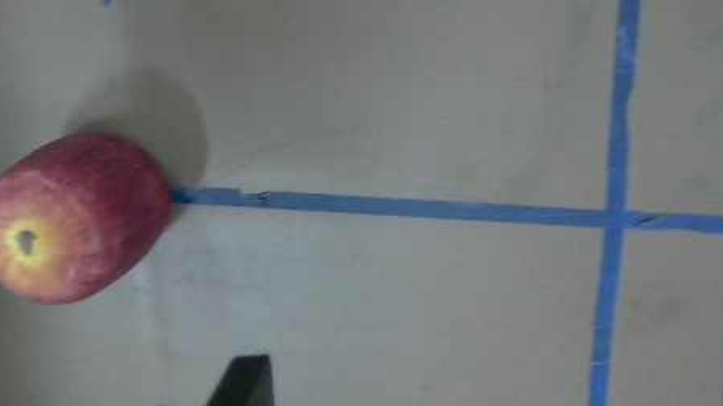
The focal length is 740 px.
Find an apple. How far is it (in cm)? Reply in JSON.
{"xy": [79, 211], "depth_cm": 32.6}
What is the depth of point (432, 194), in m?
0.371
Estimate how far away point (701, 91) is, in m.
0.344
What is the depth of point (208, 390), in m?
0.421
